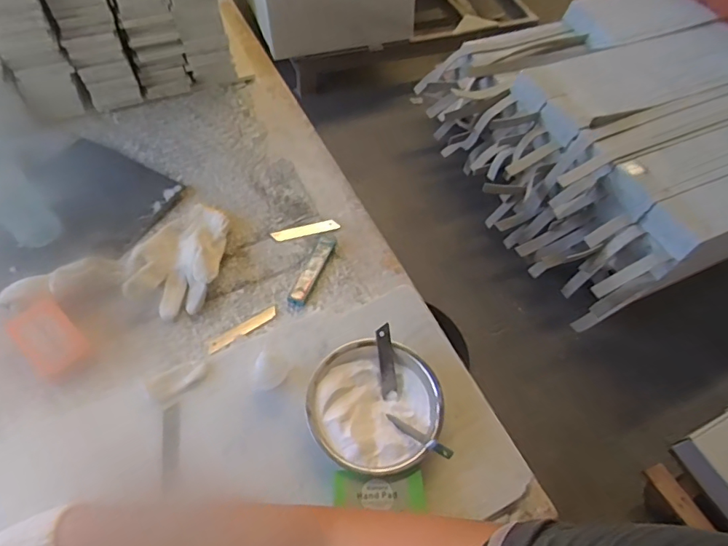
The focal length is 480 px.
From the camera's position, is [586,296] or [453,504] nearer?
[453,504]

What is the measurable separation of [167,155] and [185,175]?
5.5cm

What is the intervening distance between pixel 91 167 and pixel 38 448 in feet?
1.450

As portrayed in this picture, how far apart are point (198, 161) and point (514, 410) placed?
1310 mm

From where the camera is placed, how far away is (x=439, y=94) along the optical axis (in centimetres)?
196.9

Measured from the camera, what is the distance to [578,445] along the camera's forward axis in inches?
59.62

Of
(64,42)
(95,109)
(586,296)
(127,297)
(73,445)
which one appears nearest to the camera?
(73,445)

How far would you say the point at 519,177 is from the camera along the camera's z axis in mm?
1976

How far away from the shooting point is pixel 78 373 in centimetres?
59.2

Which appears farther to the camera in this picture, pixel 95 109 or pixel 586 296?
pixel 586 296

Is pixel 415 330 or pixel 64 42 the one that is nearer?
pixel 415 330

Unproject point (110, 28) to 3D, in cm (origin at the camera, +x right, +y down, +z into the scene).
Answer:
(-39.8, -38.5, 76.4)

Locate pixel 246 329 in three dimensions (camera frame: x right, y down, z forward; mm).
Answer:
(-153, 74, 634)

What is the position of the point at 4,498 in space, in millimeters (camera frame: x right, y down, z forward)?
(-374, 234, 505)

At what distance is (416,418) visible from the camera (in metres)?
0.549

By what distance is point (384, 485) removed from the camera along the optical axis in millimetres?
500

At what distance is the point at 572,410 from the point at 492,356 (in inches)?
11.79

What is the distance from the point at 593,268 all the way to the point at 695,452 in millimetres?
649

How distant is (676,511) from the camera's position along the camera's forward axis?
50.33 inches

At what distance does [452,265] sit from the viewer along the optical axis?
1881 millimetres

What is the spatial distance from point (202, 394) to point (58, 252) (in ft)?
1.062

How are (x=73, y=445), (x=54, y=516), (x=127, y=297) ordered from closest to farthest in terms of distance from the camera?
(x=54, y=516)
(x=73, y=445)
(x=127, y=297)

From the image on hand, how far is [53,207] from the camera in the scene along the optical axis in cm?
72.5
